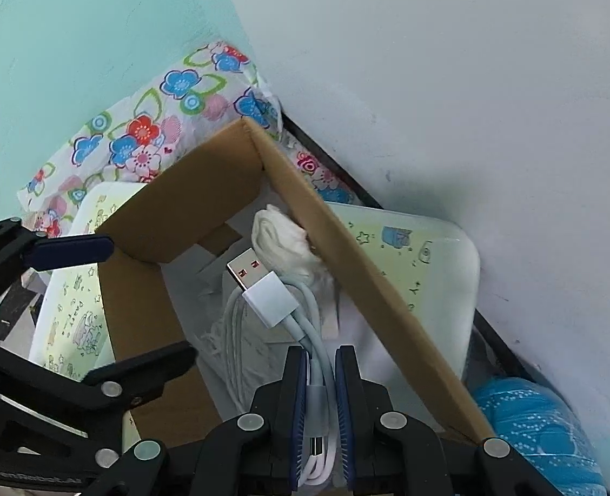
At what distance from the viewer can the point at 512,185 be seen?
0.201 metres

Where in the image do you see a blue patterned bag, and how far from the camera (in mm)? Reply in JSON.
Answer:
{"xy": [544, 442], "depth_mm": 190}

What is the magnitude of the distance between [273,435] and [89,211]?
0.542m

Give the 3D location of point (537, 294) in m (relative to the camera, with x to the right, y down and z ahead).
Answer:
(0.202, 0.038, 0.238)

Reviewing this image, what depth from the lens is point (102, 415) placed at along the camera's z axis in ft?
0.336

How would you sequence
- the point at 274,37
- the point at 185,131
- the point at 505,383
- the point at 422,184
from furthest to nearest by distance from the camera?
1. the point at 185,131
2. the point at 274,37
3. the point at 422,184
4. the point at 505,383

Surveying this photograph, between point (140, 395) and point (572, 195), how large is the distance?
251 millimetres

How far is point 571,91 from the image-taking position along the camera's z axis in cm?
11.1

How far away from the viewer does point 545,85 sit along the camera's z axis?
0.125 metres

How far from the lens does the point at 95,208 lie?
0.468 m

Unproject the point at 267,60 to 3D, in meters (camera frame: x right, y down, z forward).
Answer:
(-0.063, -0.301, 0.473)

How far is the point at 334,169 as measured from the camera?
0.543m

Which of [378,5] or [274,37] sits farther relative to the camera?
[274,37]

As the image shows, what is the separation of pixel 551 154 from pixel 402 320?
136 millimetres

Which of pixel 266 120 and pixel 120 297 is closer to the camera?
pixel 120 297

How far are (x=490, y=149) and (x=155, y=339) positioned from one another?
0.263 metres

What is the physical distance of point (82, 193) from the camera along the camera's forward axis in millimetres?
539

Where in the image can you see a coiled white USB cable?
(267,303)

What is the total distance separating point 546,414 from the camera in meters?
0.212
